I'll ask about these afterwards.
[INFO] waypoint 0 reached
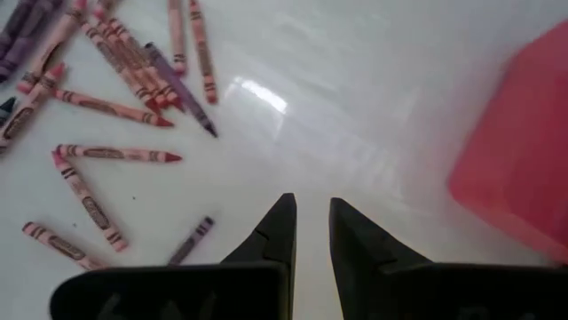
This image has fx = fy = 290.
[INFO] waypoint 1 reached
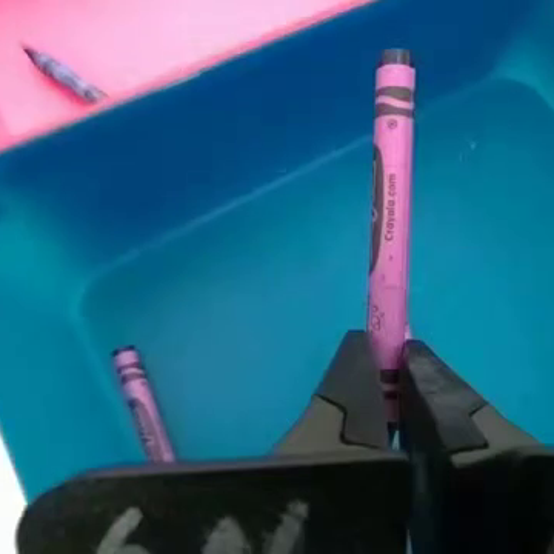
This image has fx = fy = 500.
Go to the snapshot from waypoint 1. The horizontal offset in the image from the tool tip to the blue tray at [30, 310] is 11.2 centimeters to the left.
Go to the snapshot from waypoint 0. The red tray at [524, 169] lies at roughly 23.8 centimeters from the camera.
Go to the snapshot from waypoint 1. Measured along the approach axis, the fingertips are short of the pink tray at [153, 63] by 15.7 centimeters.
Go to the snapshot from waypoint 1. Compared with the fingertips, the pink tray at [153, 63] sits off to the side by 9.9 centimeters to the left.
